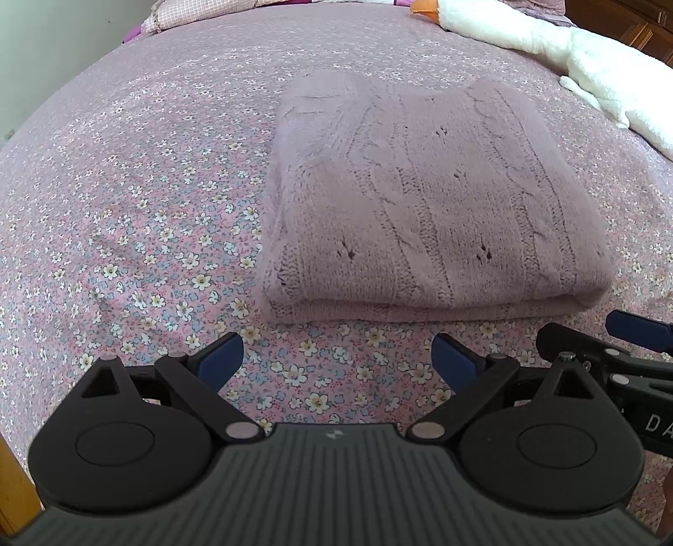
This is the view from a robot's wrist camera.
Query: What's the camera depth reading for the spot at [564, 305]? Tell me briefly.
Result: Close to 161 mm.
Query: How far away does the spot at [320, 230] sit from the point where this was shot? Tell me briefly.
Result: About 148 mm.
Query: Tell me: the spot at [190, 341] or the spot at [197, 421], which is nearer the camera? Tell me briefly.
Result: The spot at [197, 421] is closer.
Query: The spot at [402, 26] or the spot at [244, 256]: which one is farther away from the camera? Tell me briefly.
Result: Looks like the spot at [402, 26].
Query: What's the as-the-crow-flies distance from the spot at [244, 256] to the spot at [197, 421]? Tell me briefly.
Result: It comes to 147 mm.
Query: Checking: how far is the spot at [198, 425] from my camera right now? Tell me briefly.
Result: It's about 61 mm away.
